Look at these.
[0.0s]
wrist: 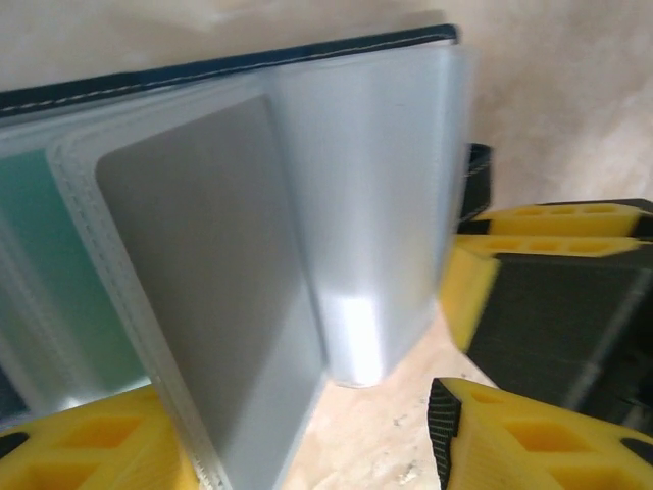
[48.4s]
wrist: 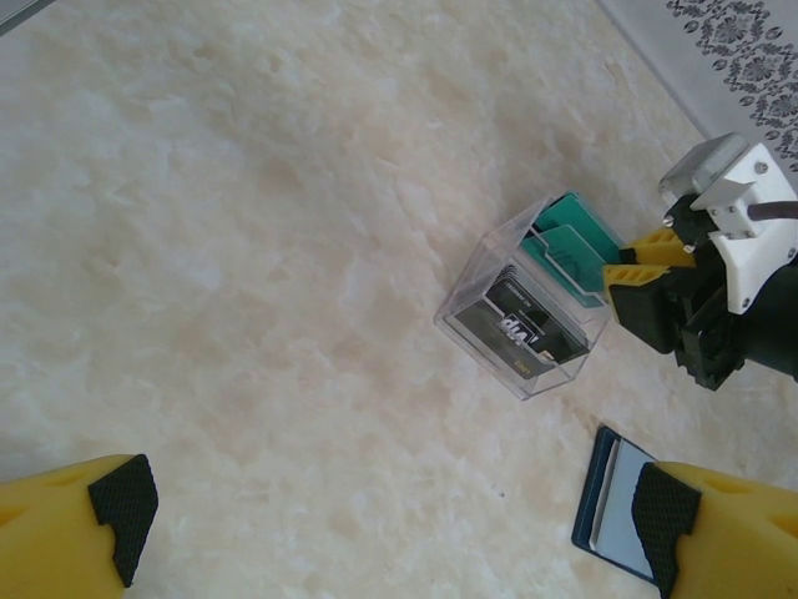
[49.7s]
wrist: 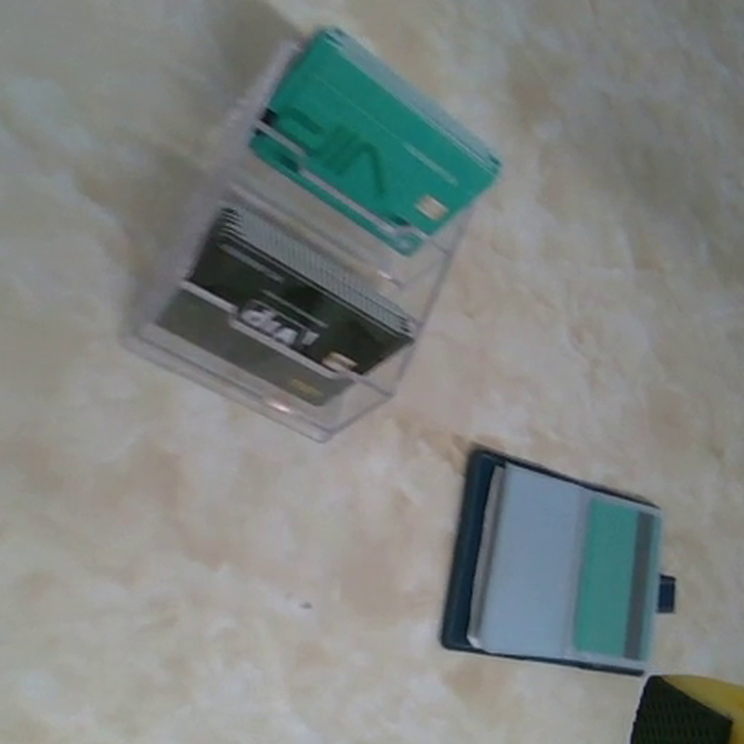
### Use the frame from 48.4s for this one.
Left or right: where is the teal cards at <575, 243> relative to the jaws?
Right

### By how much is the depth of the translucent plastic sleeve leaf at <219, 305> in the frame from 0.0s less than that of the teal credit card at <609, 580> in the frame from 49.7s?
32.5 cm

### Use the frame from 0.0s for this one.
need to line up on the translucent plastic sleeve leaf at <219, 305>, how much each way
2.1 cm left, then 2.6 cm up

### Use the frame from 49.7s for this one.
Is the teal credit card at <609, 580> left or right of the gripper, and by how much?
18.6 cm right

